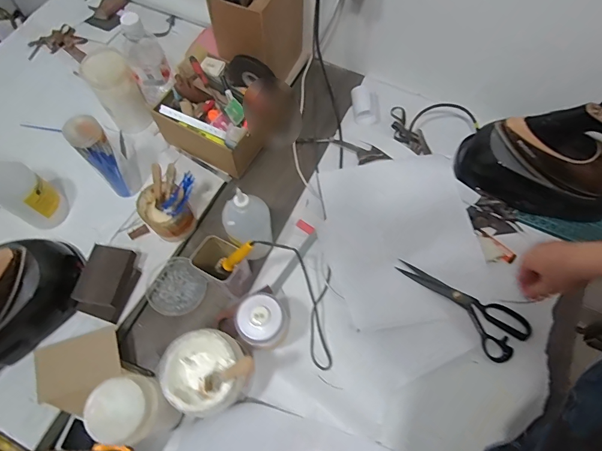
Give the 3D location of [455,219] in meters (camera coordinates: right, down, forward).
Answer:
(0.302, -0.012, 0.710)

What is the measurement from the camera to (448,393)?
2.006ft

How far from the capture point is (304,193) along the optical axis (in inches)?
29.59

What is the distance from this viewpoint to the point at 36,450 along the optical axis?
0.560m

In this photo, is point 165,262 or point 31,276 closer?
point 31,276

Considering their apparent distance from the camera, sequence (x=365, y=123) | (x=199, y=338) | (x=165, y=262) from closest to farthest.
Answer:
(x=199, y=338) < (x=165, y=262) < (x=365, y=123)

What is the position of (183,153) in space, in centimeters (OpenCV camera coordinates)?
(-25.6, -15.8, 79.6)

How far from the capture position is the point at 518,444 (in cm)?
41.0

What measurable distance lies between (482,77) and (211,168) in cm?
59.1

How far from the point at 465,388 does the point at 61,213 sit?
0.818 metres

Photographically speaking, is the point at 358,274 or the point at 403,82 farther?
the point at 403,82

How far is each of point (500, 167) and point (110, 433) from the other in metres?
0.762

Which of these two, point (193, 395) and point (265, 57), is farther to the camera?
point (265, 57)

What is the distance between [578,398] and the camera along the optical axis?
0.903 feet

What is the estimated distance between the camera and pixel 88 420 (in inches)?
17.30

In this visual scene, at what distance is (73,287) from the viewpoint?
2.056ft

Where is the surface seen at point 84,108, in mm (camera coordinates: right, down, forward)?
(-501, -270, 843)

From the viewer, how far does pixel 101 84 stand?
2.289 feet

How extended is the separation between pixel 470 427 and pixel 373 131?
594 millimetres

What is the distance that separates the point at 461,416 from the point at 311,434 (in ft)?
0.811

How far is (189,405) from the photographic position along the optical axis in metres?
0.488

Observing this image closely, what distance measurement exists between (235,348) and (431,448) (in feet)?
1.162

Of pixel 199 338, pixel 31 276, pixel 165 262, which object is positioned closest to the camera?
pixel 199 338
